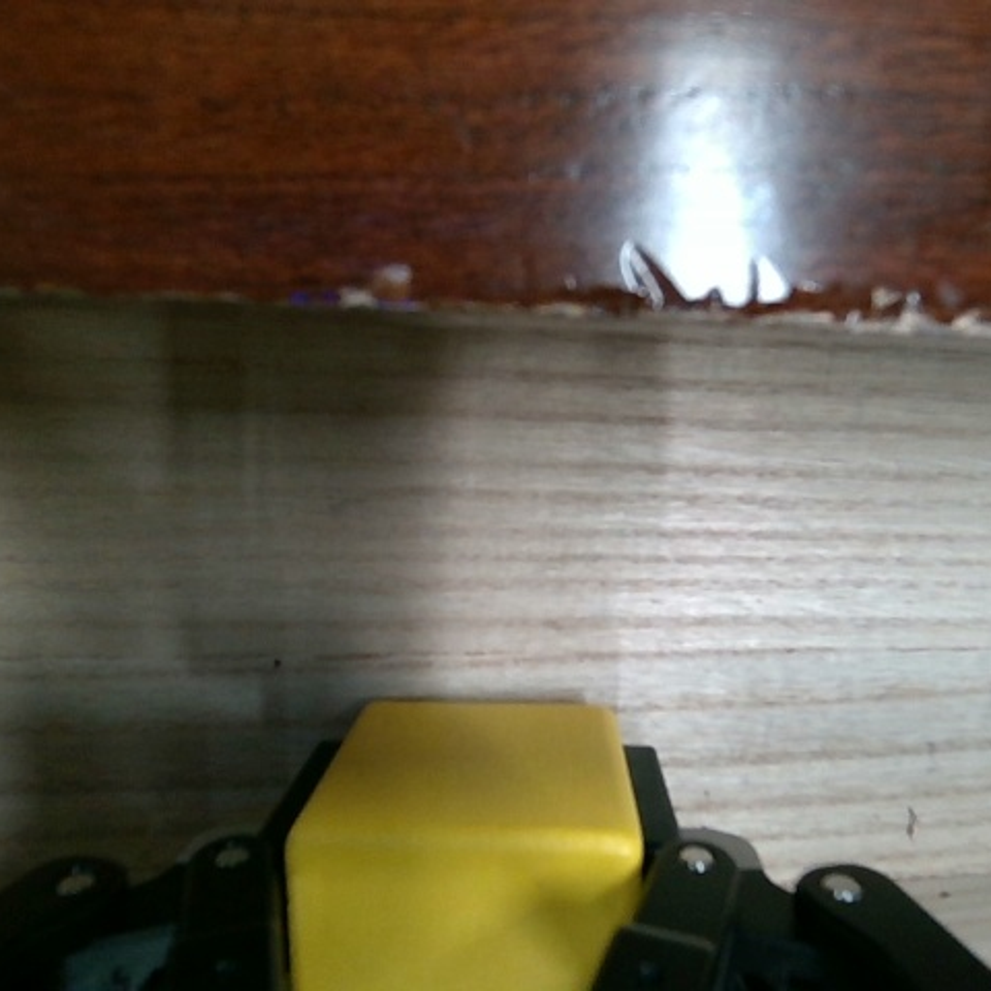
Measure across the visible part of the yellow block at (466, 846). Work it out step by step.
Physical span ≈ 5.0 cm
Edges: (288, 846), (641, 846)
Span in pixels = 641 - 288 = 353 px
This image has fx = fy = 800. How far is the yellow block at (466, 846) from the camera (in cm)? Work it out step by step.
Depth = focal length · physical span / span in pixels = 800 · 5.0 / 353 = 11.3 cm
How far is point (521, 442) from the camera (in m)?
0.156
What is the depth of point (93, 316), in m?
0.145
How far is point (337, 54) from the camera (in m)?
0.065
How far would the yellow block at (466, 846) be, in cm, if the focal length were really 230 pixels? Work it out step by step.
Depth = focal length · physical span / span in pixels = 230 · 5.0 / 353 = 3.3 cm
